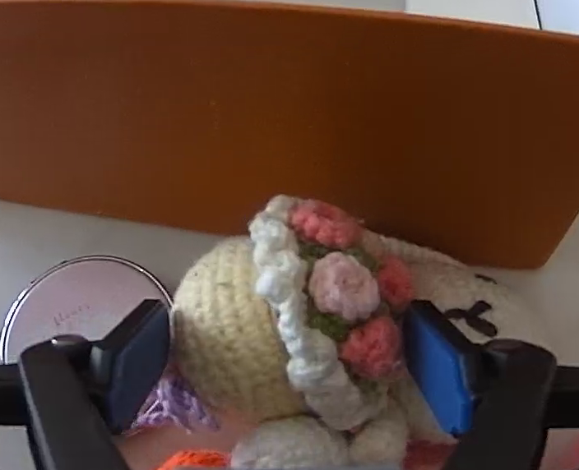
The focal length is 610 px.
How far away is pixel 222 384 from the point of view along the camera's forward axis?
0.139m

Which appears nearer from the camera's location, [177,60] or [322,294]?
[322,294]

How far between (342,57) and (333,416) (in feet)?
0.276

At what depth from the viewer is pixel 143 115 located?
7.07 inches

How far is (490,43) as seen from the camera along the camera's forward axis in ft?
0.425

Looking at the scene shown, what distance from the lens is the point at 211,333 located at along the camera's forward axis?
0.139 metres

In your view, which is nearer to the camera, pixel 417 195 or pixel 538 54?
pixel 538 54

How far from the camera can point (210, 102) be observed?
16.8cm

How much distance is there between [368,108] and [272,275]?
5.4 cm

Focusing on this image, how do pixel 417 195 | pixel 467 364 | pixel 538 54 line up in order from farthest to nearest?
1. pixel 417 195
2. pixel 538 54
3. pixel 467 364

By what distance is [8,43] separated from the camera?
16.0cm

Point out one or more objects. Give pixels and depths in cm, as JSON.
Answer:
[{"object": "orange box", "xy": [215, 126], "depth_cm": 17.9}, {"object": "crocheted doll", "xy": [265, 312], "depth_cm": 13.8}]

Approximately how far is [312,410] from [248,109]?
82 mm

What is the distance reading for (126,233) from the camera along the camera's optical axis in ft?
0.812

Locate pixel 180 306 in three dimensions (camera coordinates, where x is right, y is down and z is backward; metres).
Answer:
(-0.026, 0.018, -0.148)

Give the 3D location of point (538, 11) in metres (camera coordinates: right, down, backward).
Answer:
(0.114, -0.100, -0.251)

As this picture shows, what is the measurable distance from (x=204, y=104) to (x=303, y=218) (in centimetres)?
4.8

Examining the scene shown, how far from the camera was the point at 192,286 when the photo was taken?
14.9 cm
